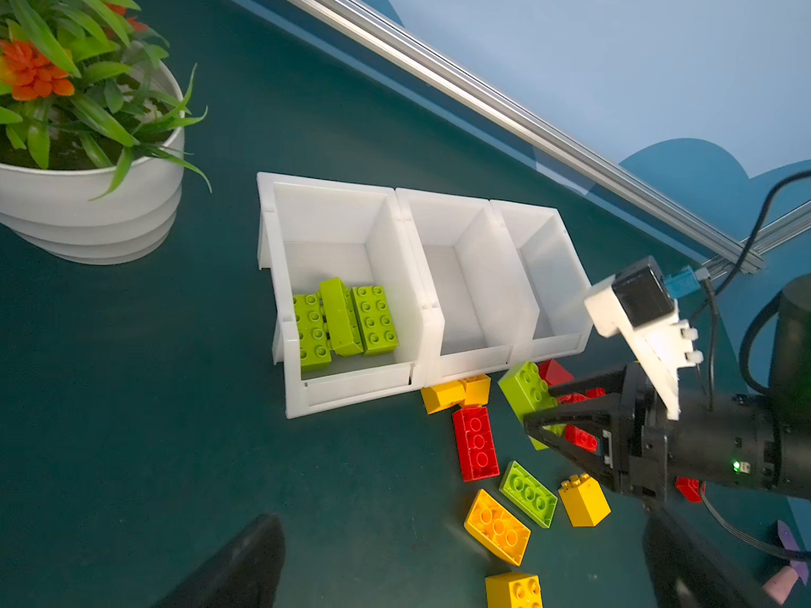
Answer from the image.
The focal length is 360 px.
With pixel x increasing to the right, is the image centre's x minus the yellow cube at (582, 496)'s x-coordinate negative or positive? negative
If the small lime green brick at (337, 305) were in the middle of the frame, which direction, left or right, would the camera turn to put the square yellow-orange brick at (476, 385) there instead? right
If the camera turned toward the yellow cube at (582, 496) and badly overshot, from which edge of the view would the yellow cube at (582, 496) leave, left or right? left
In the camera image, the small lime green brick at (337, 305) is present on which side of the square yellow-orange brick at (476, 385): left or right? left
